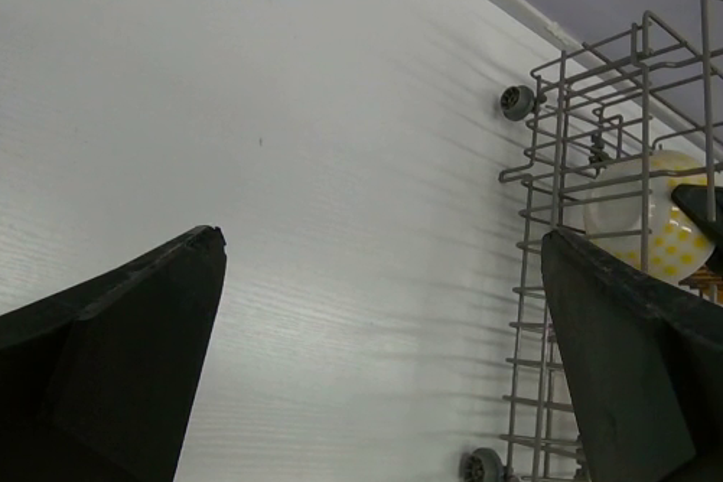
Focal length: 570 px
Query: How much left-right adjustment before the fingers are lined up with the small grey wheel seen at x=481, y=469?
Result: Maybe 64 mm right.
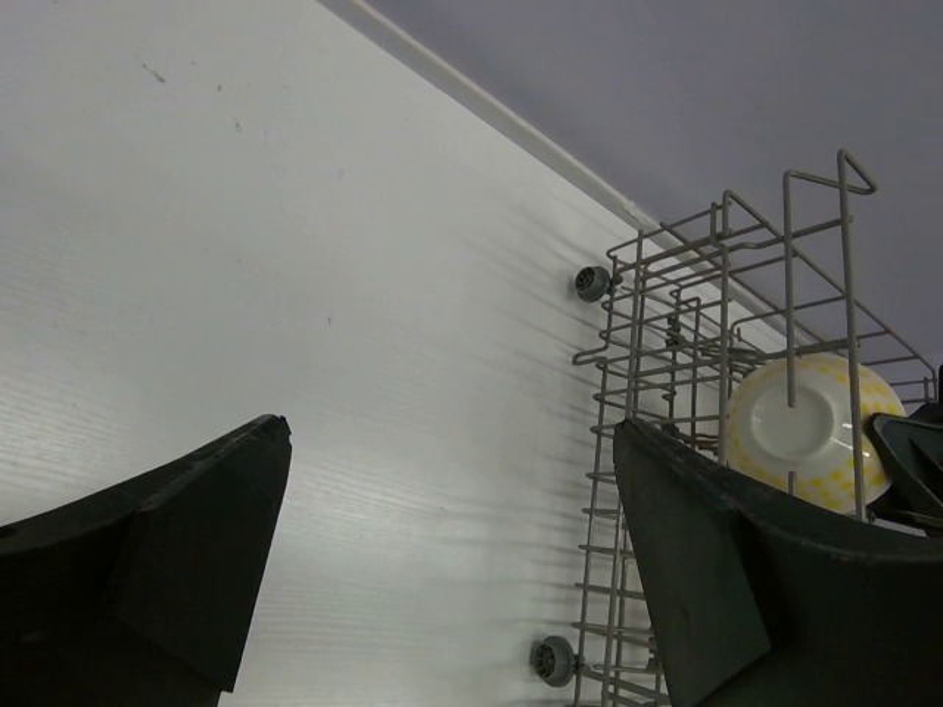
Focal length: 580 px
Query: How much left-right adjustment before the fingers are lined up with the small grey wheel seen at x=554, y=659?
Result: Maybe 66 mm right.
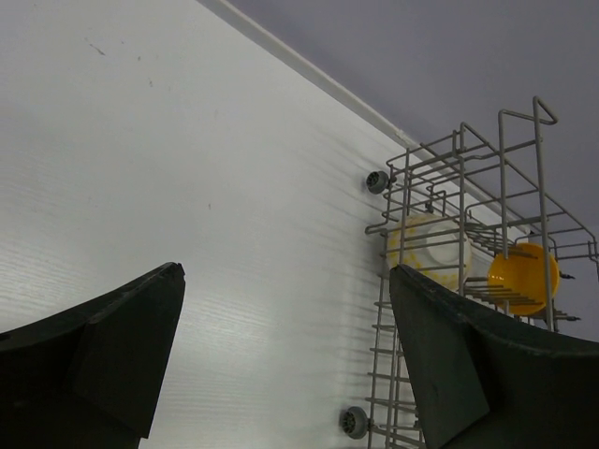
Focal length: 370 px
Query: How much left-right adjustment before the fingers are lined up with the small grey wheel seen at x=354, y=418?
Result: Maybe 68 mm right.
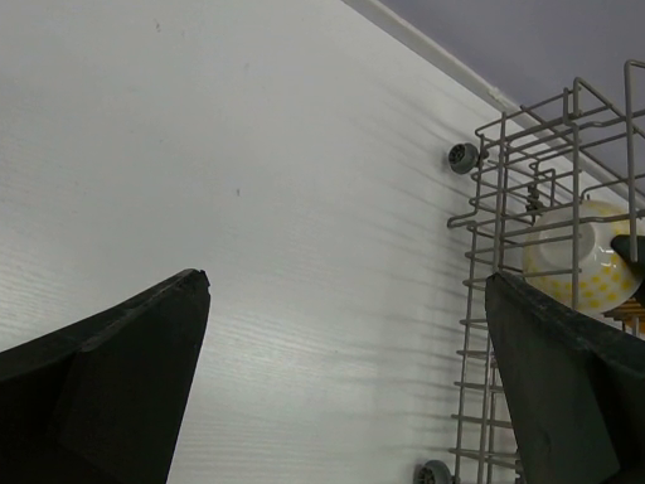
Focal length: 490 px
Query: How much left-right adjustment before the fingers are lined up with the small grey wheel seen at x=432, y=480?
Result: Maybe 64 mm right.
